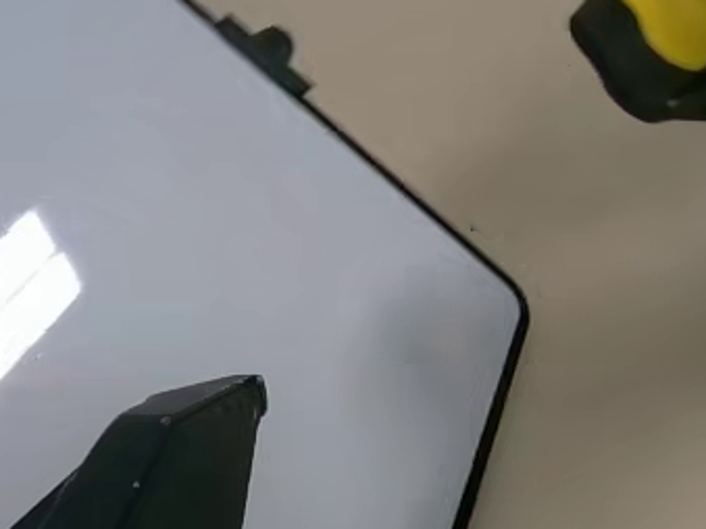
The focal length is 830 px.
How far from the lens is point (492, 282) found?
0.936ft

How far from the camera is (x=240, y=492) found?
0.315ft

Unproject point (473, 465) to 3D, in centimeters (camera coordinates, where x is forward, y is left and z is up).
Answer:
(23.5, -3.5, -5.9)

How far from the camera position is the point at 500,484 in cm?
22.9

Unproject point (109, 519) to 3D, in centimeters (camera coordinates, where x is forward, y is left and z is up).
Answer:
(6.6, 1.9, -2.0)

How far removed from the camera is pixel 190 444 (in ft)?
0.261

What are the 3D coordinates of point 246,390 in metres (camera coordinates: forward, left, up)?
(0.101, 0.013, -0.015)

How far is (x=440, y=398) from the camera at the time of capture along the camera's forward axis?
0.242 metres

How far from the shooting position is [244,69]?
0.881 ft

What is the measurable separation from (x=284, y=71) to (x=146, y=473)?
0.225 meters

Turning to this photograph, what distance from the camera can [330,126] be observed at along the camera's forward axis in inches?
10.96

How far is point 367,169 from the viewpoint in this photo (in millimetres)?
277

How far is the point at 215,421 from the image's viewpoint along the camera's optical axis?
87 mm
